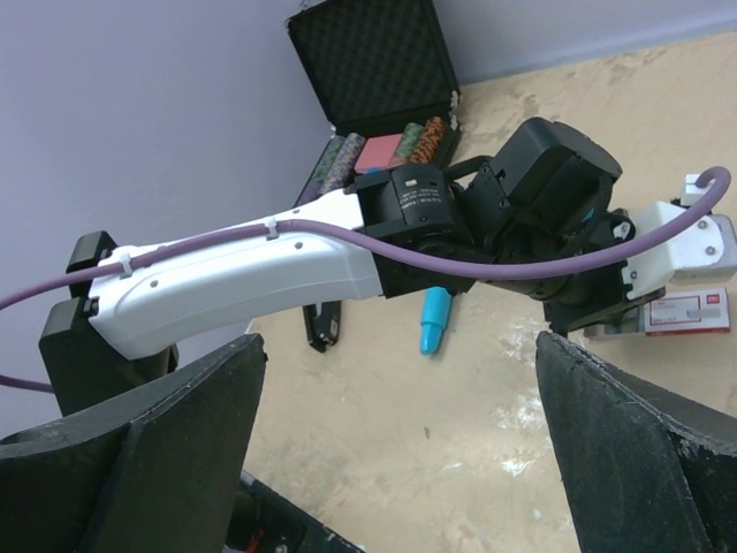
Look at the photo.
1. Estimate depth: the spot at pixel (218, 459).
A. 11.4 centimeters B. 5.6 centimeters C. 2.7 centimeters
A
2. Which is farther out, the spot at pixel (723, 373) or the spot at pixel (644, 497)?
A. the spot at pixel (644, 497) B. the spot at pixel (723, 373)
B
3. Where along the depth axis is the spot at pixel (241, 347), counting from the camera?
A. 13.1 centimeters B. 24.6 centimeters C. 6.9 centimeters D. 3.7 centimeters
A
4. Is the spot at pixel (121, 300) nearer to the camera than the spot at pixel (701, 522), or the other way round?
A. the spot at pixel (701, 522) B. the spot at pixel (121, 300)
A
